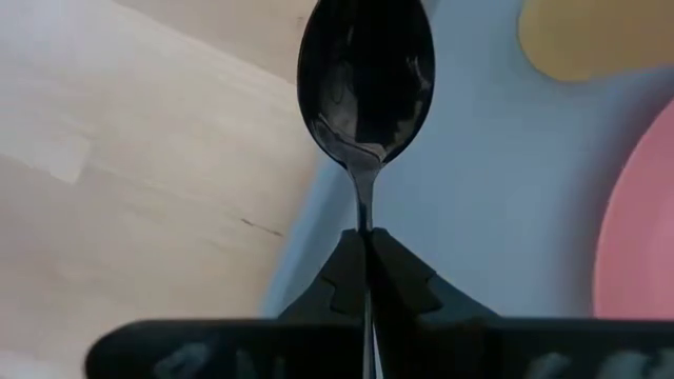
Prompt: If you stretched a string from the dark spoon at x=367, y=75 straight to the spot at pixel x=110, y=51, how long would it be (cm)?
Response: Somewhere around 14.9 cm.

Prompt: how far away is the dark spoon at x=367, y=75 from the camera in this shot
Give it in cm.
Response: Close to 9.2 cm.

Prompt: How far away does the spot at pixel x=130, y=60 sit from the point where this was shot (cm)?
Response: Approximately 17.0 cm.

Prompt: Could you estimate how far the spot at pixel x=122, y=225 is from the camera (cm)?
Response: About 17.4 cm from the camera.

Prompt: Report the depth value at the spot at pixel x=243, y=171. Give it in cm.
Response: About 17.2 cm.

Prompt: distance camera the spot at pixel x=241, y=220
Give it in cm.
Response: Estimated at 17.3 cm.

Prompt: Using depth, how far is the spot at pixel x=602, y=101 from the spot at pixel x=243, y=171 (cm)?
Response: I get 18.1 cm.

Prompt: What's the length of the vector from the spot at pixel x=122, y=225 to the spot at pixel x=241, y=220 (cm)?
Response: Around 6.2 cm.

